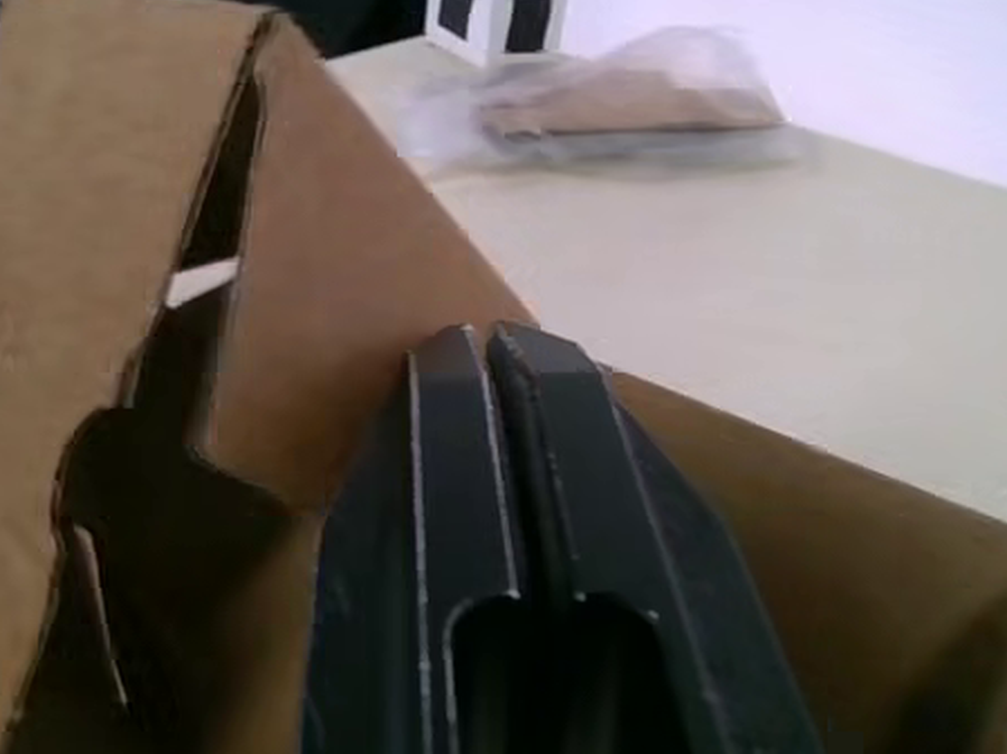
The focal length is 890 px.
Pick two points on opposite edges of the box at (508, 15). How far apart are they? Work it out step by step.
Real size: about 13.7 cm
Opposite edges: (427, 15), (564, 15)
Size in pixels = 564 - 427 = 137 px
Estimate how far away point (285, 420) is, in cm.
9.4
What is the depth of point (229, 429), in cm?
9.1
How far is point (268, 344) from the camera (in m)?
0.091
